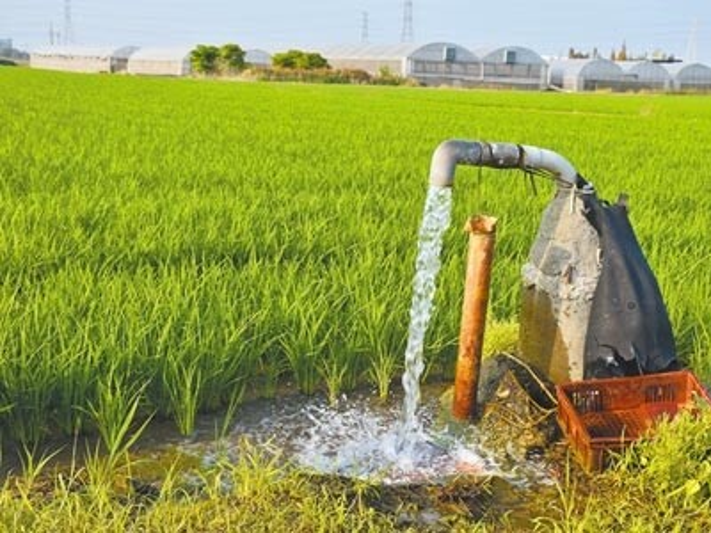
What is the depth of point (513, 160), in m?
2.391
